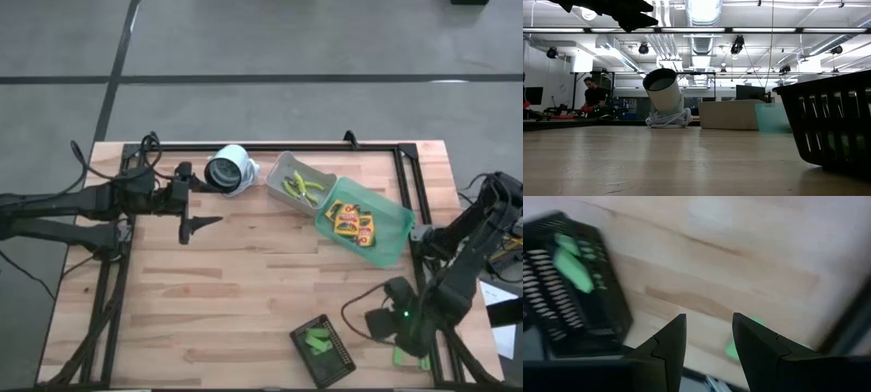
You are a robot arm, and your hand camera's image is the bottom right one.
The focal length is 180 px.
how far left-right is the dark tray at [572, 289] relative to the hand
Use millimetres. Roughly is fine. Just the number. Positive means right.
-184
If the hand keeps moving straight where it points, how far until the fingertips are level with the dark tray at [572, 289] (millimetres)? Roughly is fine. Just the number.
135
